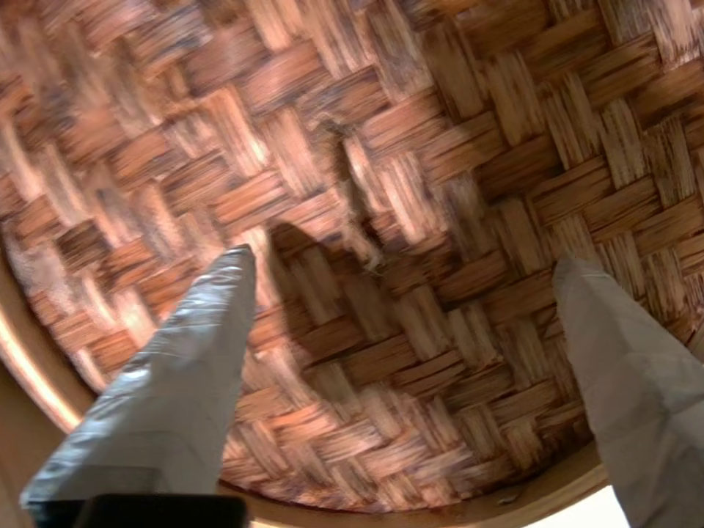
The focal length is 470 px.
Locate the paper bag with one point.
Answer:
No paper bag in view.
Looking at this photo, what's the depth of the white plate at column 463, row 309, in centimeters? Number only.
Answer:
Not in this picture.
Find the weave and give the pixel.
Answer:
column 480, row 146
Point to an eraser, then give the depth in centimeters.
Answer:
Not in frame.
